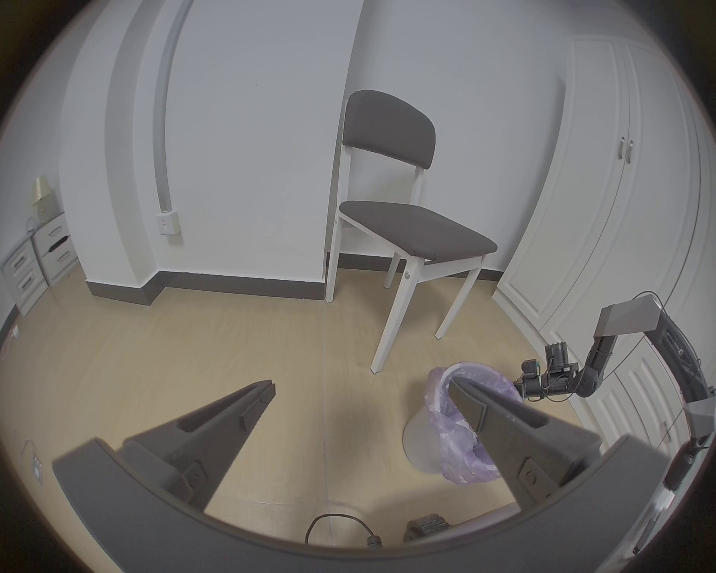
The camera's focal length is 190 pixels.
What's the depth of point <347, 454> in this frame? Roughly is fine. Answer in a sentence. The range from the camera to point <347, 454> is 38 centimeters.
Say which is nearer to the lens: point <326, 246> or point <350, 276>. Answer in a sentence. In the comparison between point <326, 246> and point <350, 276>, the closer to the camera is point <326, 246>.
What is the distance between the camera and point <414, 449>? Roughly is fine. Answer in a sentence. Measured from the camera, point <414, 449> is 36 centimeters away.
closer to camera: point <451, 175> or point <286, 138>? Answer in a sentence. Between point <451, 175> and point <286, 138>, the one closer to the camera is point <286, 138>.
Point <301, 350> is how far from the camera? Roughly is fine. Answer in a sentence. Point <301, 350> sits 61 centimeters from the camera.
